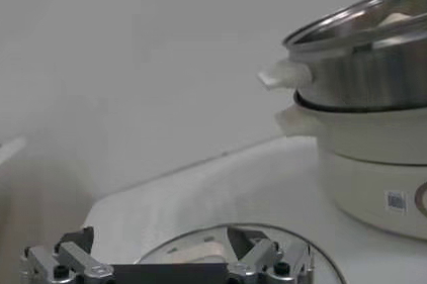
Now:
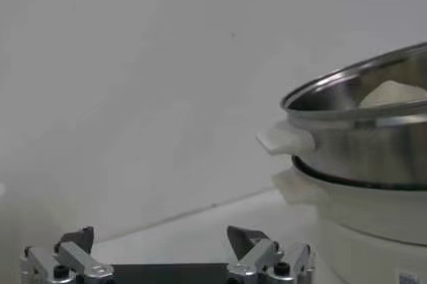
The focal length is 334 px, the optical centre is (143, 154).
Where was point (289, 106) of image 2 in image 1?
[291, 45]
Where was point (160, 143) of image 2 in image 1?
[171, 94]
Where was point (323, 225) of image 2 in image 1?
[323, 158]
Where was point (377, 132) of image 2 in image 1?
[372, 55]
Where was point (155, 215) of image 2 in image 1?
[168, 165]
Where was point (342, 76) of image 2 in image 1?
[347, 14]
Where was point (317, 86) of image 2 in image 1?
[321, 26]
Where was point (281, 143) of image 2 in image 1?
[279, 77]
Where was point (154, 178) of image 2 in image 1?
[166, 129]
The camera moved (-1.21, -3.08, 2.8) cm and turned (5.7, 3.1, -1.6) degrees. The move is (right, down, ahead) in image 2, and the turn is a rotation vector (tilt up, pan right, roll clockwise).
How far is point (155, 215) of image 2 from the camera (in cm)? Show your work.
Match in image 1: (168, 165)
Lens distortion: small
Without the rotation = (168, 165) rotated by (-5.7, -3.1, 1.6) degrees = (149, 199)
Shift in y = 199 - 215 = -16 px
Pixels from centre = 199 - 154 = 45 px
Depth = (focal length * move down - pixels from centre * move ahead) / shift = (334 * (-3.08) - 45 * 2.8) / (-16) = (-1028.72 - 126) / (-16) = -1154.72 / (-16) = 72.2 cm
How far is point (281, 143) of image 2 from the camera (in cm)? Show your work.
Match in image 1: (279, 77)
Lens distortion: small
Without the rotation = (279, 77) rotated by (-5.7, -3.1, 1.6) degrees = (258, 116)
Shift in y = 116 - 143 = -27 px
Pixels from centre = 116 - 154 = -38 px
Depth = (focal length * move down - pixels from centre * move ahead) / shift = (334 * (-3.08) - (-38) * 2.8) / (-27) = (-1028.72 - (-106.4)) / (-27) = -922.32 / (-27) = 34.2 cm
